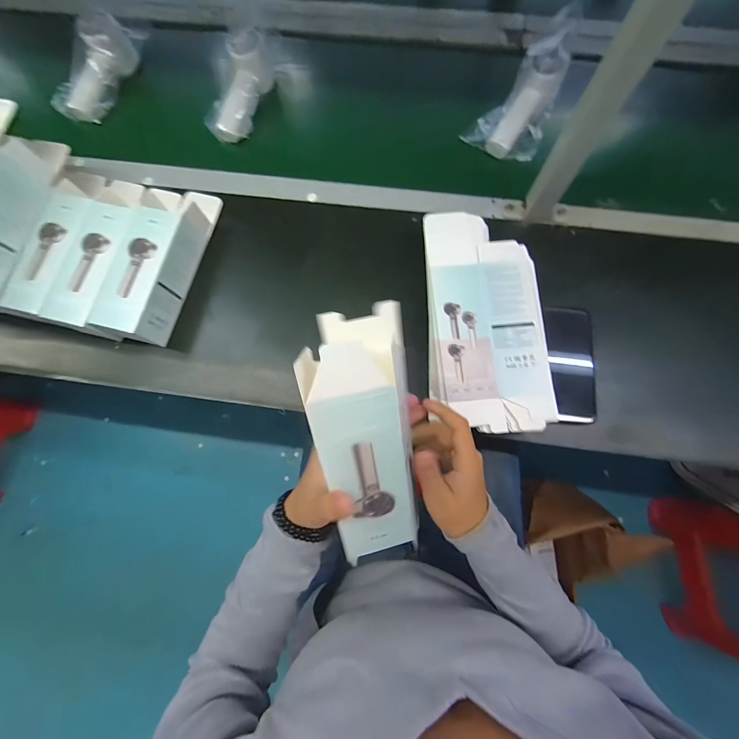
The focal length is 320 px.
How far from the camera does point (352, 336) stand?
0.24 m

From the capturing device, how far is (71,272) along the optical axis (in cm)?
38.8

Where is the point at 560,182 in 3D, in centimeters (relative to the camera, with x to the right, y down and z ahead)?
(23.5, -23.0, 39.3)

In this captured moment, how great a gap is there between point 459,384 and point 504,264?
157 mm

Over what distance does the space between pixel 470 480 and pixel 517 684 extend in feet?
0.43

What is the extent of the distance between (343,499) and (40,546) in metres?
1.64

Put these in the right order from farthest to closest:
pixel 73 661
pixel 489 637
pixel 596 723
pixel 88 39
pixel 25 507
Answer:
pixel 73 661, pixel 25 507, pixel 88 39, pixel 489 637, pixel 596 723

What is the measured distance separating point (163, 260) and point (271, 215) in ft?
0.52

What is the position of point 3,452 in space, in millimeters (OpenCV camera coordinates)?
(-1222, 275, 1064)

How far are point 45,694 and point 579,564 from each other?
1.92 metres

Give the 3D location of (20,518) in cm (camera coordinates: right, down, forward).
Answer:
(-119.7, 51.2, 109.5)

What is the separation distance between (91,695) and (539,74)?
2315 mm

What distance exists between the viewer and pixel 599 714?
0.20m

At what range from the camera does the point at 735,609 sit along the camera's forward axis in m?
1.02

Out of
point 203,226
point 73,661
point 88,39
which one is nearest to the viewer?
point 203,226

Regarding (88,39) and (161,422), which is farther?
(161,422)

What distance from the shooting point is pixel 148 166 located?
0.51 m

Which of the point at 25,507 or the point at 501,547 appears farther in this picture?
the point at 25,507

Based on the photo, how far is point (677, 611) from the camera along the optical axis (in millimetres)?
916

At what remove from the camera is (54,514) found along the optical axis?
3.875 ft

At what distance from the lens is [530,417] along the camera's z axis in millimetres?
345

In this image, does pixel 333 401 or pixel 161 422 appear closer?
pixel 333 401

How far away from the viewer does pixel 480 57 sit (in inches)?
22.37
